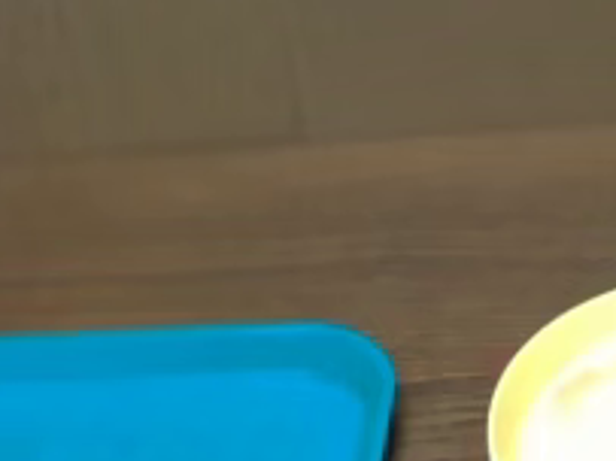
The camera is separated from the surface at (x=223, y=74) by 65.3 cm.
The segment joining the surface at (x=153, y=289) and the surface at (x=402, y=335) has a length of 14.2 cm.
Measured from the camera, the closer of the surface at (x=168, y=392) and the surface at (x=153, y=289) is the surface at (x=168, y=392).
From the lens, the surface at (x=402, y=335) is about 44.2 cm away.
The estimated depth of the surface at (x=207, y=183) from the camera is 62.1 cm.
As the crow flies, the surface at (x=289, y=338) to the surface at (x=608, y=323) is 13.6 cm.
The image puts the surface at (x=608, y=323) at a depth of 38.5 cm.
